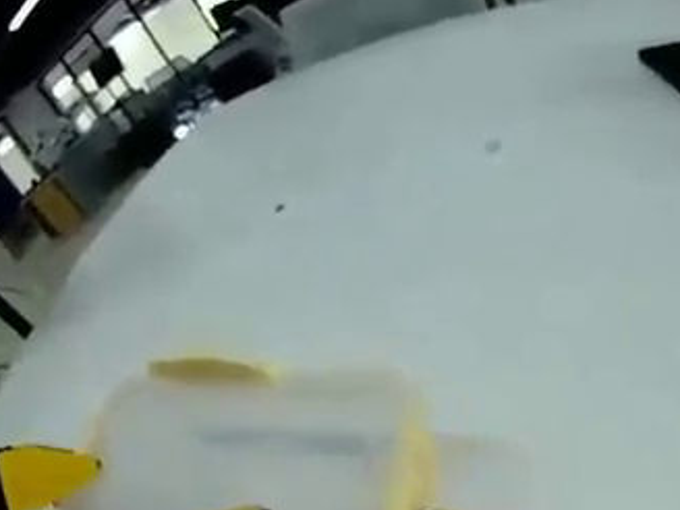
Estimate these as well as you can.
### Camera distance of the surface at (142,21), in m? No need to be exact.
4.62m.

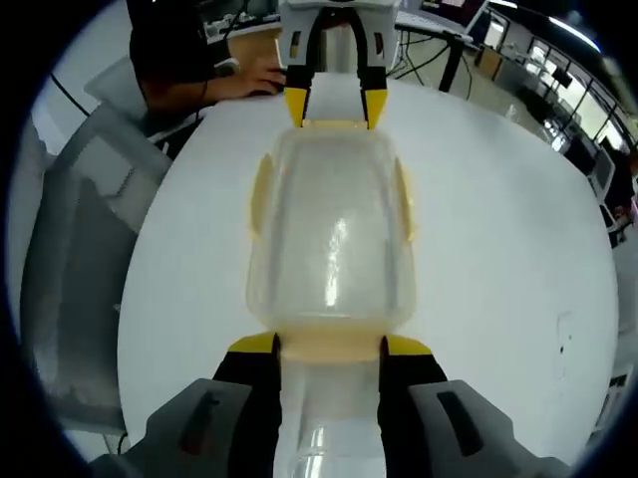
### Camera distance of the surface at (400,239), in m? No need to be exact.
0.15m.

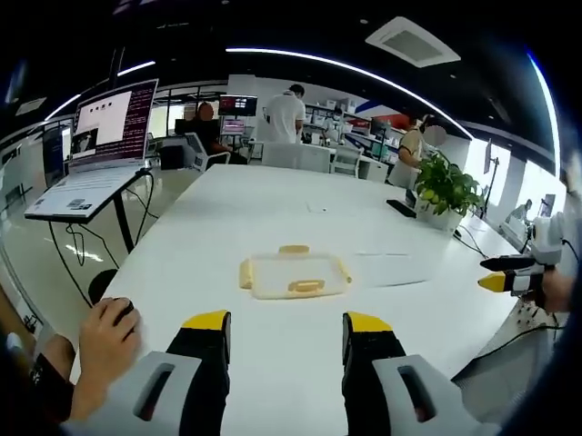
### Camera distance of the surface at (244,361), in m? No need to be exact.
0.19m.

